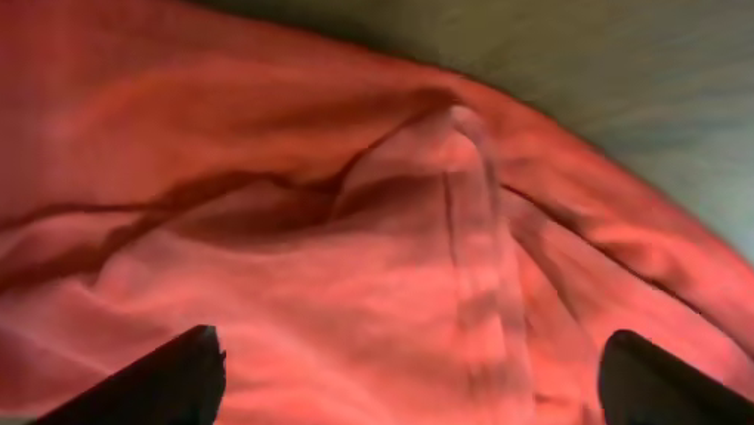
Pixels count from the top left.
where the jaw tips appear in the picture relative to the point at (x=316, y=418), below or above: above
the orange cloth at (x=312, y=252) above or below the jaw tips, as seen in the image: above
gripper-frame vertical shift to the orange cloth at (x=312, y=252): 5 cm down
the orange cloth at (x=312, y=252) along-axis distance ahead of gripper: 12 cm
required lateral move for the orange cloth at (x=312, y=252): left
